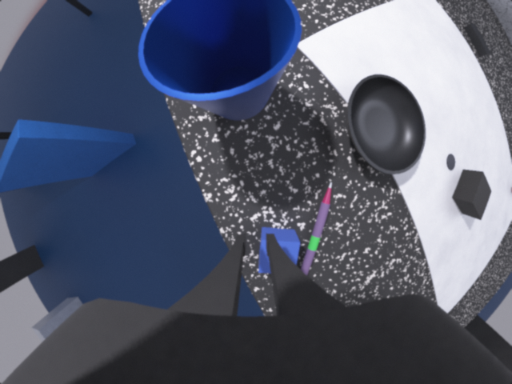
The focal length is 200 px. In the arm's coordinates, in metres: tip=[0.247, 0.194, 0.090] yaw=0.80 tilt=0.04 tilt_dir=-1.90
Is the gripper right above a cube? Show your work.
Cube: at (286, 242)
Where the gripper would land: (257, 215)
Gap right in the picture ≈ 0.024 m
Gap up in the picture ≈ -0.014 m
Picture right, in the arm's axes = (cos(yaw), sin(yaw)) = (cos(0.80), sin(0.80)) = (0.697, 0.717)
Picture up, in the arm's axes = (-sin(yaw), cos(yaw)) = (-0.717, 0.697)
Move = gap right × picture right + gap up × picture up = 0.024 × (0.697, 0.717) + (-0.014) × (-0.717, 0.697) = (0.027, 0.007) m
Target = tip + move = (0.247, 0.194) + (0.027, 0.007) = (0.274, 0.201) m
Length of the move = √(0.027² + 0.007²) = 0.028 m
Lined up (within 0.02 m)? 0.028 ≥ 0.02, so no
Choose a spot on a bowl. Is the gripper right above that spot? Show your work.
Bowl: at (386, 124)
Where the gripper would land: (257, 215)
Gap right in the picture ≈ 0.134 m
Gap up in the picture ≈ 0.093 m
Picture right, in the arm's axes = (cos(yaw), sin(yaw)) = (cos(0.80), sin(0.80)) = (0.697, 0.717)
Picture up, in the arm's axes = (-sin(yaw), cos(yaw)) = (-0.717, 0.697)
Move = gap right × picture right + gap up × picture up = 0.134 × (0.697, 0.717) + 0.093 × (-0.717, 0.697) = (0.027, 0.161) m
Target = tip + move = (0.247, 0.194) + (0.027, 0.161) = (0.274, 0.355) m
Length of the move = √(0.027² + 0.161²) = 0.163 m
Lined up (within 0.02 m)? 0.163 ≥ 0.02, so no
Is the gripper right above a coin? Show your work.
Coin: at (450, 162)
Where the gripper would land: (257, 215)
Gap right in the picture ≈ 0.253 m
Gap up in the picture ≈ 0.061 m
Picture right, in the arm's axes = (cos(yaw), sin(yaw)) = (cos(0.80), sin(0.80)) = (0.697, 0.717)
Picture up, in the arm's axes = (-sin(yaw), cos(yaw)) = (-0.717, 0.697)
Move = gap right × picture right + gap up × picture up = 0.253 × (0.697, 0.717) + 0.061 × (-0.717, 0.697) = (0.133, 0.224) m
Target = tip + move = (0.247, 0.194) + (0.133, 0.224) = (0.380, 0.418) m
Length of the move = √(0.133² + 0.224²) = 0.261 m
Lined up (within 0.02 m)? 0.261 ≥ 0.02, so no
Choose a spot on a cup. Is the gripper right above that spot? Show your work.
Cup: at (220, 52)
Where the gripper would land: (257, 215)
Gap right in the picture ≈ -0.028 m
Gap up in the picture ≈ 0.147 m
Picture right, in the arm's axes = (cos(yaw), sin(yaw)) = (cos(0.80), sin(0.80)) = (0.697, 0.717)
Picture up, in the arm's axes = (-sin(yaw), cos(yaw)) = (-0.717, 0.697)
Move = gap right × picture right + gap up × picture up = -0.028 × (0.697, 0.717) + 0.147 × (-0.717, 0.697) = (-0.125, 0.082) m
Target = tip + move = (0.247, 0.194) + (-0.125, 0.082) = (0.122, 0.276) m
Length of the move = √((-0.125)² + 0.082²) = 0.149 m
Lined up (within 0.02 m)? 0.149 ≥ 0.02, so no
